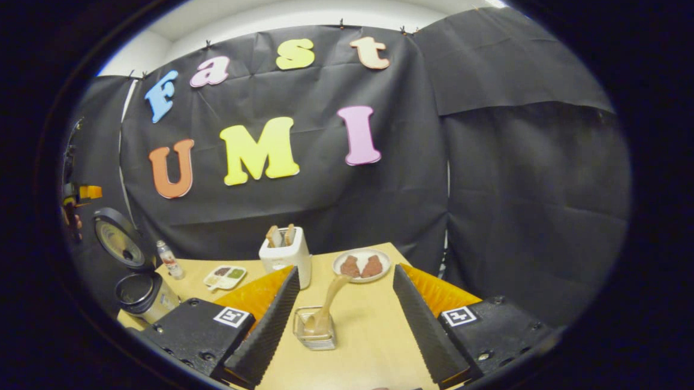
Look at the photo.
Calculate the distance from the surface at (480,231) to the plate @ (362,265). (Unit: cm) 60.3 centimeters
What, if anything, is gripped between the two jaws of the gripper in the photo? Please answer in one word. Nothing
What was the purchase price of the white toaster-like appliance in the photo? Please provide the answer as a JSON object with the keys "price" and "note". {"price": null, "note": "The price cannot be determined from the photo."}
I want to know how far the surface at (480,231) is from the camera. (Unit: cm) 75.2 centimeters
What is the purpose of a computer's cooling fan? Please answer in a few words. To remove heat from components
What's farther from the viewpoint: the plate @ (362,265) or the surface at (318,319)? the plate @ (362,265)
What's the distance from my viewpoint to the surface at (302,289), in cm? 52.7 centimeters
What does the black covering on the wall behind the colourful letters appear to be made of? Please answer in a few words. Fabric or a similar sheet material
